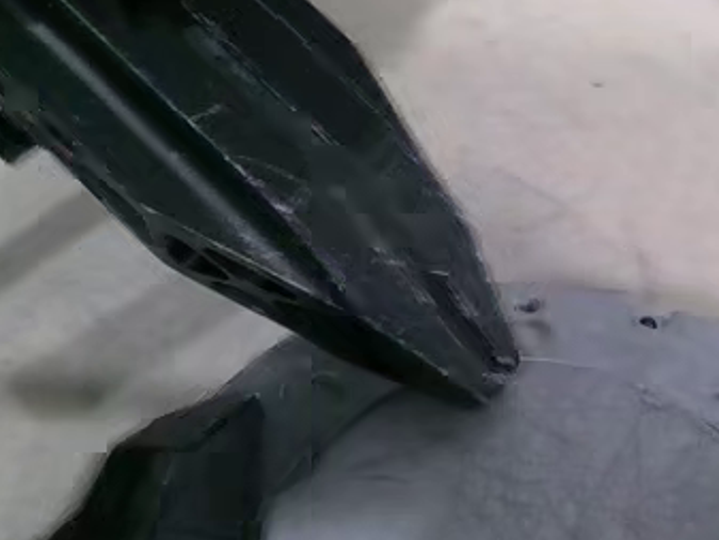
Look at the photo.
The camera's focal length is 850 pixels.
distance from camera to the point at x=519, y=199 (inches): 5.9
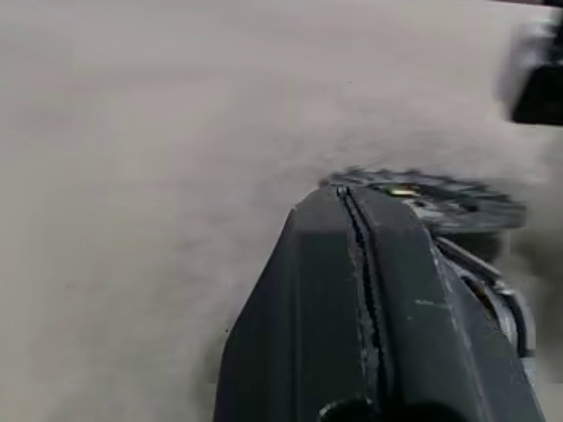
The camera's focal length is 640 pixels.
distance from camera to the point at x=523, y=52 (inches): 9.6
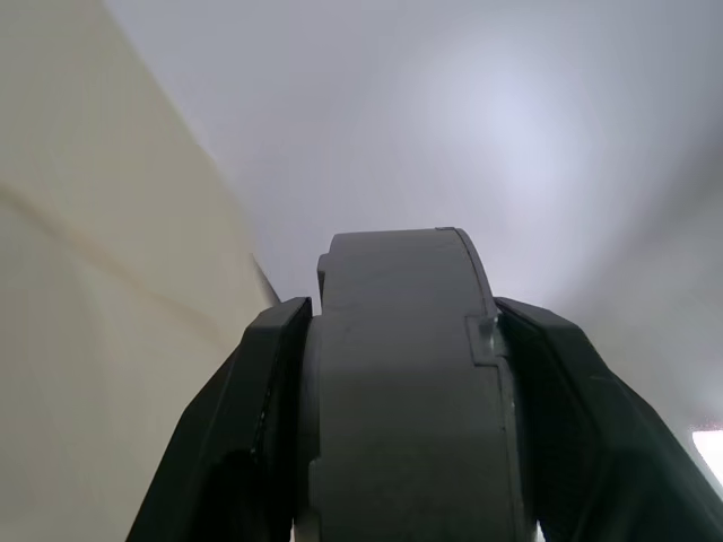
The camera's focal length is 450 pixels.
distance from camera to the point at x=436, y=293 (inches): 3.3
